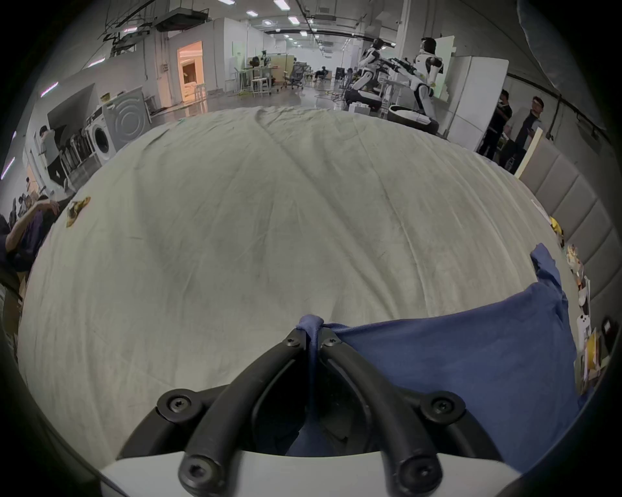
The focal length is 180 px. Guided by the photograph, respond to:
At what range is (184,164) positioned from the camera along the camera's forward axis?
265 mm

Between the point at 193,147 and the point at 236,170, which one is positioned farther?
the point at 193,147

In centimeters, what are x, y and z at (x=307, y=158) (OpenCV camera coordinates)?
(-0.7, -15.1, 28.1)

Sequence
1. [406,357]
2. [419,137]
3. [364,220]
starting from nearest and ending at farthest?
[406,357] < [364,220] < [419,137]

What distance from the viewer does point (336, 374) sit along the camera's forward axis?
7.0 centimetres

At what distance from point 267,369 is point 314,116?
611 mm

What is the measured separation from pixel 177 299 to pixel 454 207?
39.6 centimetres

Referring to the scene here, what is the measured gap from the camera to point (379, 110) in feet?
8.573

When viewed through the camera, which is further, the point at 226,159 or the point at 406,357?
the point at 226,159

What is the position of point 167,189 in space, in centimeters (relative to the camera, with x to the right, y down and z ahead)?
(-22.3, -9.3, 21.9)

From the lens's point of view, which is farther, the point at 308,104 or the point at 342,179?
the point at 308,104

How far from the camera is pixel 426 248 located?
185mm

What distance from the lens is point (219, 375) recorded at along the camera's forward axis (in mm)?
102

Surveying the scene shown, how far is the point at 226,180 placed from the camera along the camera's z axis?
0.232 metres

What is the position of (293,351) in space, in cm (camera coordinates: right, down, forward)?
(-0.9, 5.1, 8.2)

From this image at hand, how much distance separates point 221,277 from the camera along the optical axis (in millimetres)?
148

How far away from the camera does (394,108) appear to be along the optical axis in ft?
6.285

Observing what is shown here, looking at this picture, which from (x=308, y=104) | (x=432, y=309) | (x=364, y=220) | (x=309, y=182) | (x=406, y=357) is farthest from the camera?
(x=308, y=104)

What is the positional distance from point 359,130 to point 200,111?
4533mm

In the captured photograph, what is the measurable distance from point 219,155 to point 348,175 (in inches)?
9.08

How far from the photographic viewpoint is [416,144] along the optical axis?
42.0 cm

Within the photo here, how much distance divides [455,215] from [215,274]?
335mm

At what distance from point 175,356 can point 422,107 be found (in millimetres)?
3074
